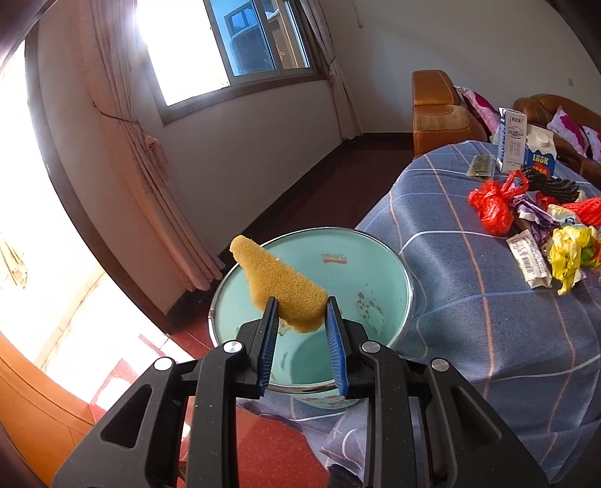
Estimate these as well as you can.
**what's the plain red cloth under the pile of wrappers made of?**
the cloth is blue with stripes, not plain red

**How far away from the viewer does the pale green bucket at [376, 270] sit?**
28.9 cm.

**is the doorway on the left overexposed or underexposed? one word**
overexposed

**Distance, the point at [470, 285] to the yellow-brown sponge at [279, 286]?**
17.1 cm.

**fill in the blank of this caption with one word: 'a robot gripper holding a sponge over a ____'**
basin

